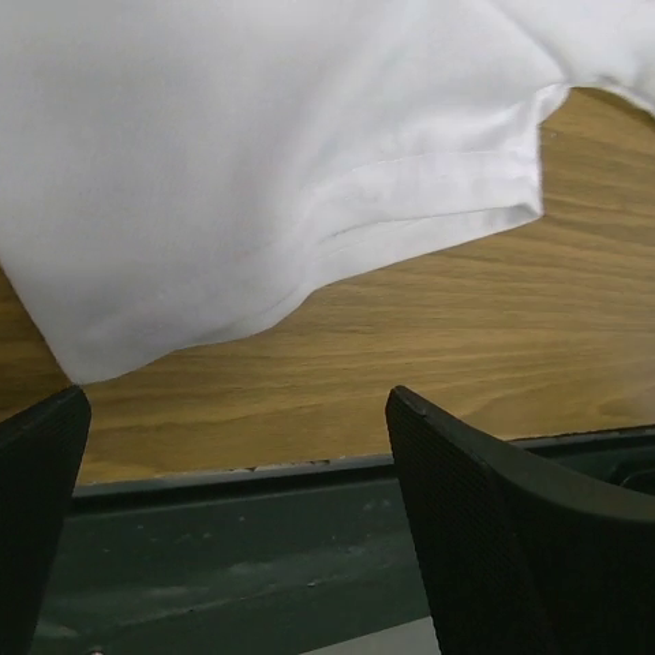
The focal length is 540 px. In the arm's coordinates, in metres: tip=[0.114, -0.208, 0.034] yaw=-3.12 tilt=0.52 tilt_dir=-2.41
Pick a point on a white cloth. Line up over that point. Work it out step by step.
White cloth: pixel (175, 167)
Spot straight below the gripper: (204, 357)
Gap right in the image ≈ -0.005 m
Gap up in the image ≈ 0.060 m
Image right, in the arm's axes = (cos(yaw), sin(yaw)) = (cos(-3.12), sin(-3.12)) = (-1.000, -0.022)
Image up, in the arm's axes = (-sin(yaw), cos(yaw)) = (0.022, -1.000)
Move = gap right · image right + gap up · image up = -0.005 · (-1.000, -0.022) + 0.060 · (0.022, -1.000) = (0.006, -0.060) m
Goal = tip + move = (0.114, -0.208) + (0.006, -0.060) = (0.120, -0.268) m
Length of the move = √(0.006² + (-0.060)²) = 0.060 m
Lined up to begin with (within 0.02 m)? 0.060 ≥ 0.02, so no
